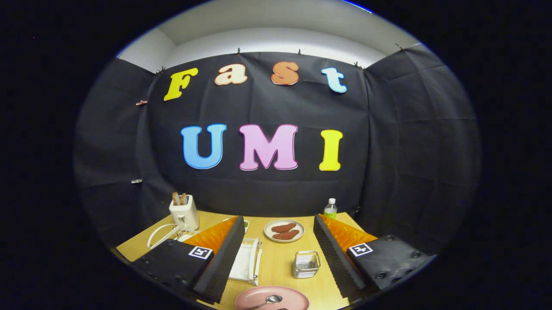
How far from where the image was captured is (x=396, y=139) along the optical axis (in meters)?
0.680

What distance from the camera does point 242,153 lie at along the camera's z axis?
797mm

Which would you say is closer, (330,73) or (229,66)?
(229,66)

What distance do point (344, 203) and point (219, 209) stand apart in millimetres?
877

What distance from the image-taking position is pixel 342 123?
0.863 meters

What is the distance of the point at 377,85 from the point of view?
72.7 cm

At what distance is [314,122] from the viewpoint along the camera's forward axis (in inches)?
32.90

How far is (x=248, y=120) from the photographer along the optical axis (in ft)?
2.573

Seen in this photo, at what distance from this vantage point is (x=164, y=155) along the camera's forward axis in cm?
73.6

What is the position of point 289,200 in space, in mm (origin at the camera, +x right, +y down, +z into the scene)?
(60, 286, 854)

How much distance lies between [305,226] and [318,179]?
351mm

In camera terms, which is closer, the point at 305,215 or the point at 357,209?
the point at 305,215

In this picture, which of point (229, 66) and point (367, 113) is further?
point (367, 113)

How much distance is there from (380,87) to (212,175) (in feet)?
4.559

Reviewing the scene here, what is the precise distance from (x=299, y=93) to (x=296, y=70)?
228mm

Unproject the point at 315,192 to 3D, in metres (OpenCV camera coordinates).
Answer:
(0.236, 0.234, 0.875)

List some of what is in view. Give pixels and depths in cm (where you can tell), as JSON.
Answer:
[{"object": "spoon", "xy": [269, 300]}, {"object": "table", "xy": [280, 262], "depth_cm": 39.8}, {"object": "plate", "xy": [293, 297]}]

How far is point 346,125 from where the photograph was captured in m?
0.870
